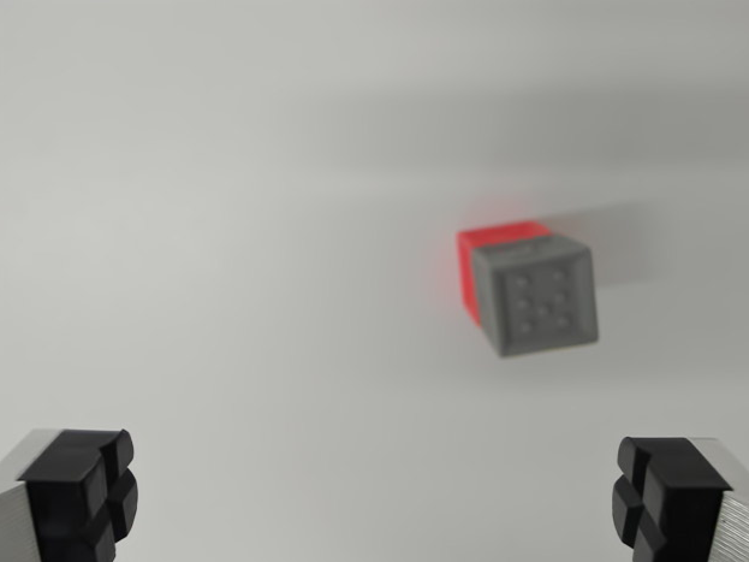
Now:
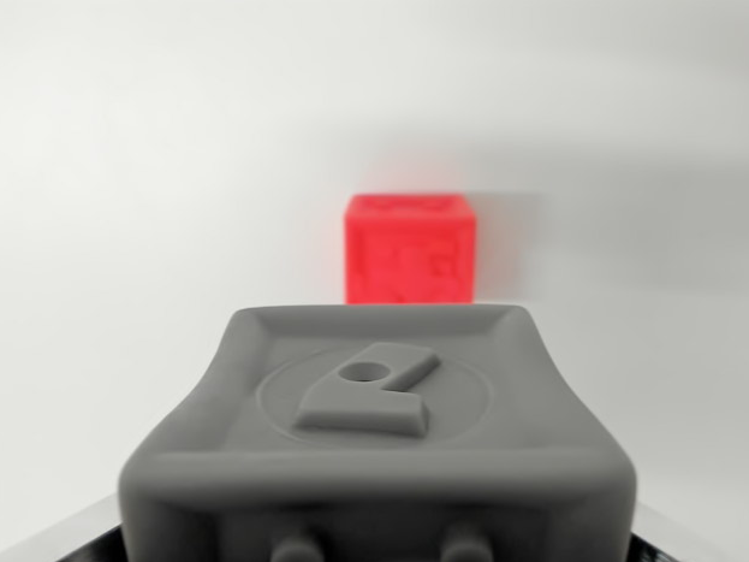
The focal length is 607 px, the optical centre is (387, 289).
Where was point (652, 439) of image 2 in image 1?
[691, 374]
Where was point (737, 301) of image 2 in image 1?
[733, 265]
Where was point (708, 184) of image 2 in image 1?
[699, 188]
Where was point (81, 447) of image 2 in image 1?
[282, 442]
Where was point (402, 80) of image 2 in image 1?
[483, 150]
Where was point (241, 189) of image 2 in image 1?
[381, 240]
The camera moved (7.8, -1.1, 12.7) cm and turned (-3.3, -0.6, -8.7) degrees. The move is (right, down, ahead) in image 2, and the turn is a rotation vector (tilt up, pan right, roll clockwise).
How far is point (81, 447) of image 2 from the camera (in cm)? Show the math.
Same point in image 1: (282, 442)
Lens distortion: small
With the camera's turn undone = (282, 442) rotated by (3.3, 0.6, 8.7) degrees = (271, 388)
Disparity in x = 271 - 81 = 190 px
Pixels from centre = 271 - 387 = -116 px
Depth = (focal length × move right - pixels from centre × move ahead) / disparity = (607 × 7.8 - (-116) × 12.7) / 190 = (4734.6 - (-1473.2)) / 190 = 6207.8 / 190 = 32.7 cm
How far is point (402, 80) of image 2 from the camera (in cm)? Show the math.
Same point in image 1: (483, 150)
Lens distortion: small
With the camera's turn undone = (483, 150) rotated by (3.3, 0.6, 8.7) degrees = (514, 129)
Disparity in x = 514 - 402 = 112 px
Pixels from centre = 514 - 387 = 127 px
Depth = (focal length × move right - pixels from centre × move ahead) / disparity = (607 × 7.8 - 127 × 12.7) / 112 = (4734.6 - 1612.9) / 112 = 3121.7 / 112 = 27.9 cm
